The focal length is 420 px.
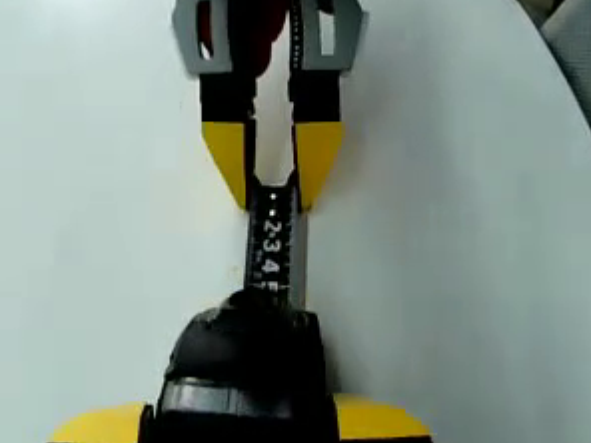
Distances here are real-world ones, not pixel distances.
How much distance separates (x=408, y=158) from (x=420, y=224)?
4.0 centimetres

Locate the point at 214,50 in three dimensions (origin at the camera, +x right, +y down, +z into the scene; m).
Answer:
(-0.035, -0.076, 0.176)

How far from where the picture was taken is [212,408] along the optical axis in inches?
3.44

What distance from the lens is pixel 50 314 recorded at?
0.617 ft

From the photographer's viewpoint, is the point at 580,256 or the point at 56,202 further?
the point at 56,202

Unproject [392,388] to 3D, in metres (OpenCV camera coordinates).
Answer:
(0.042, 0.072, 0.170)

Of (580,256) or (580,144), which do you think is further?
(580,144)

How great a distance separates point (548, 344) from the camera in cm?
17.3

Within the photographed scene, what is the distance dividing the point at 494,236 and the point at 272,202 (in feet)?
0.374

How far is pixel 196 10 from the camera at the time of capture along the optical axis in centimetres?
16.8

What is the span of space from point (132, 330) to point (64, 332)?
3.8cm

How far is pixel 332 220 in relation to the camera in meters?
0.208

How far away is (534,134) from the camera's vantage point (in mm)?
228

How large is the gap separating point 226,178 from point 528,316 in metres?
0.162

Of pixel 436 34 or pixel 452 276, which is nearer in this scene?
pixel 452 276

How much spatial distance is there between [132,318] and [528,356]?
18.8cm

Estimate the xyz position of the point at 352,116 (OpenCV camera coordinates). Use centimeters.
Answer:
(3.3, -6.0, 23.8)

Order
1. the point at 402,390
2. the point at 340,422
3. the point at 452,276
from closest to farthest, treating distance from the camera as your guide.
1. the point at 340,422
2. the point at 402,390
3. the point at 452,276

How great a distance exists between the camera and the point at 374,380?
0.566ft

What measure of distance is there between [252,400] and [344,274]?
0.111 metres

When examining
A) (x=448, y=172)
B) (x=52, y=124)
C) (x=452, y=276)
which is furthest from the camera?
(x=52, y=124)

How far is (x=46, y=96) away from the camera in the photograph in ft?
0.866

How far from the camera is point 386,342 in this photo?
180mm
